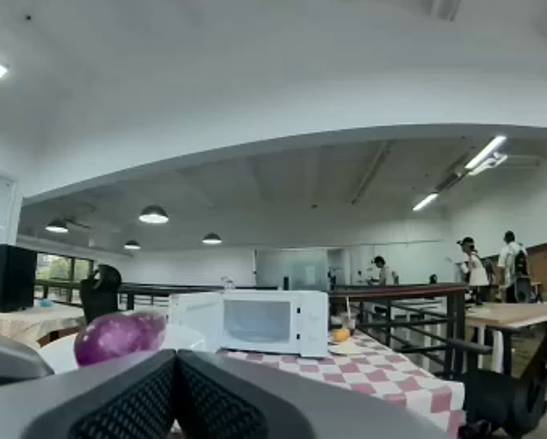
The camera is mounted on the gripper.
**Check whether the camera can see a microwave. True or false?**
True

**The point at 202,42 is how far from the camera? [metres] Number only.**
2.31

